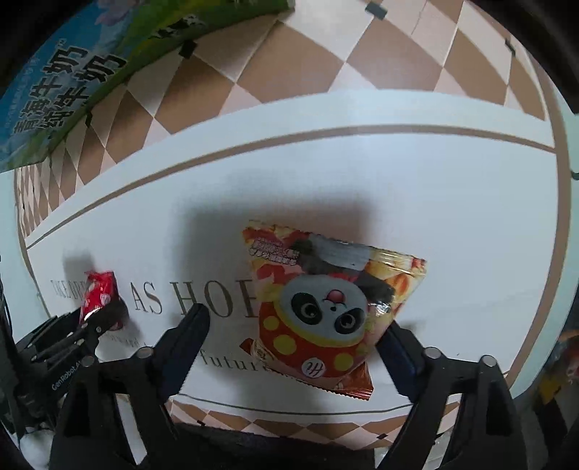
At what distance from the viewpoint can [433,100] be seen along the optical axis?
3.31 inches

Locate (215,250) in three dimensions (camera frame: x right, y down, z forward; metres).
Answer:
(-0.046, 0.003, 0.136)

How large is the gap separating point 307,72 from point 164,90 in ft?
0.314

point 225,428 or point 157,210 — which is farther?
point 225,428

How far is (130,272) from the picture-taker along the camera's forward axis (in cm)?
15.8

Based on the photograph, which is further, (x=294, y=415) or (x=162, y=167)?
(x=294, y=415)

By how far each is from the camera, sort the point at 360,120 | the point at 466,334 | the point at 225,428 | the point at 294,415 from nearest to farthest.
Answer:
the point at 360,120 → the point at 466,334 → the point at 294,415 → the point at 225,428

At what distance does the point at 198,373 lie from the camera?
18.4 centimetres

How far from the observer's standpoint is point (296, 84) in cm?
9.7

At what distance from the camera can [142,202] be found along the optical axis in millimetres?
136

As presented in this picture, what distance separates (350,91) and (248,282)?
0.417 feet

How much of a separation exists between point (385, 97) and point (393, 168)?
0.132 ft

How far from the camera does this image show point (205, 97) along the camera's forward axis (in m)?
0.106

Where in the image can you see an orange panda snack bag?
[331, 315]

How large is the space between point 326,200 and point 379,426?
0.248 m

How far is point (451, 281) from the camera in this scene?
0.113 meters

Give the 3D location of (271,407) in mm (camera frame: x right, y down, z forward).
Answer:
(-16, 163, 181)

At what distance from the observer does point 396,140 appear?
9.7cm
